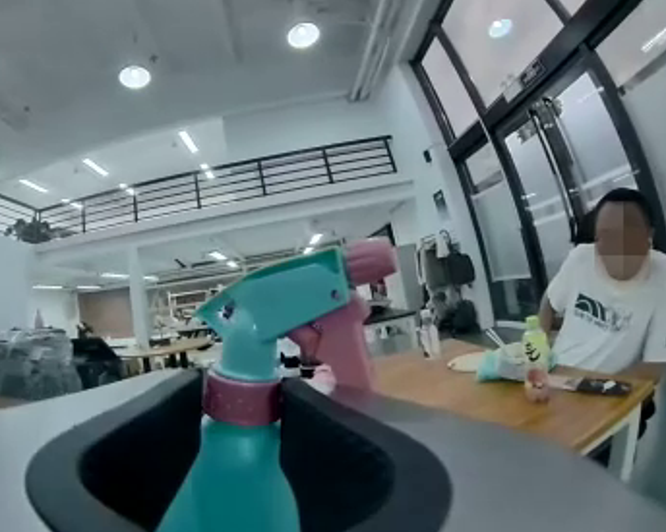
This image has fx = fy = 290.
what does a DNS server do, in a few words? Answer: Translates domain names into IP addresses
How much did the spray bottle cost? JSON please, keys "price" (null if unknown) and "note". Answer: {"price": null, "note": "can't tell the price from a photo"}
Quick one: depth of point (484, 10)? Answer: 8.4 feet.
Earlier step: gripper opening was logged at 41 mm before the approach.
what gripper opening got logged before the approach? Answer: The gripper opening was logged at 41 mm.
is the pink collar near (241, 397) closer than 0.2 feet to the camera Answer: No.
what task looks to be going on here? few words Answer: Gripping a spray bottle
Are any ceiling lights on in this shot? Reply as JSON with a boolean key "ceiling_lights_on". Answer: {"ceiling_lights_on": true}
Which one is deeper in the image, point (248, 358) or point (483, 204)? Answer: Point (483, 204).
